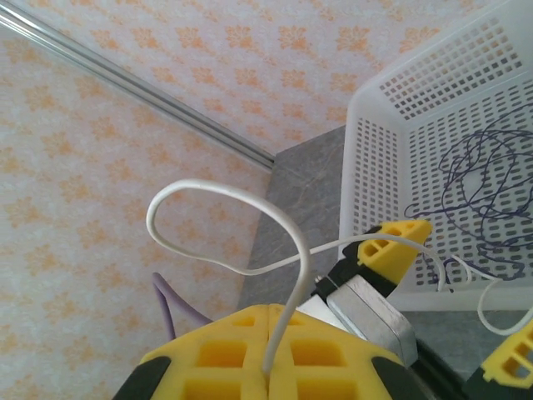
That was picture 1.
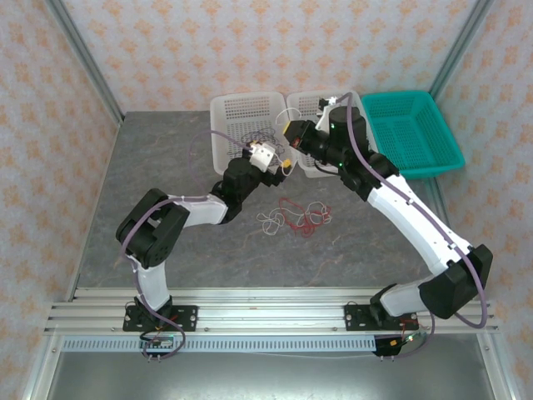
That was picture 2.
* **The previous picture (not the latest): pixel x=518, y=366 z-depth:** 7 inches
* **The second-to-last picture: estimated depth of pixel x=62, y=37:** 25 inches
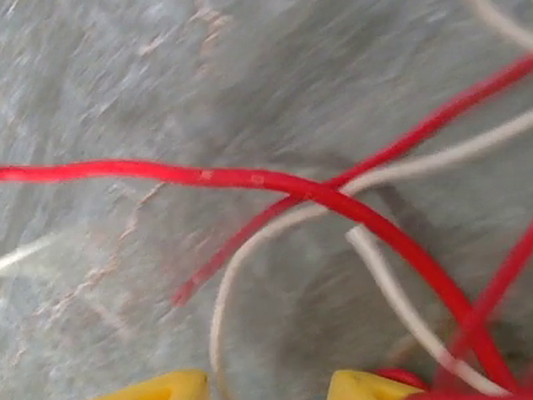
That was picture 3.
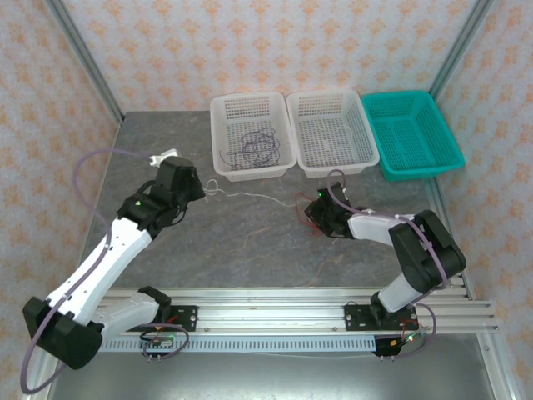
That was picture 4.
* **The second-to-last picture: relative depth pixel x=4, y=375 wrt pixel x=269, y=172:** 3 inches
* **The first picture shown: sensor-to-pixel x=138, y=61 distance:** 26 inches
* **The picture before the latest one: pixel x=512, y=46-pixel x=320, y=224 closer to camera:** pixel x=512, y=46
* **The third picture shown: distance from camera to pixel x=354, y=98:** 3 inches
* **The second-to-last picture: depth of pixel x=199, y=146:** 4 inches
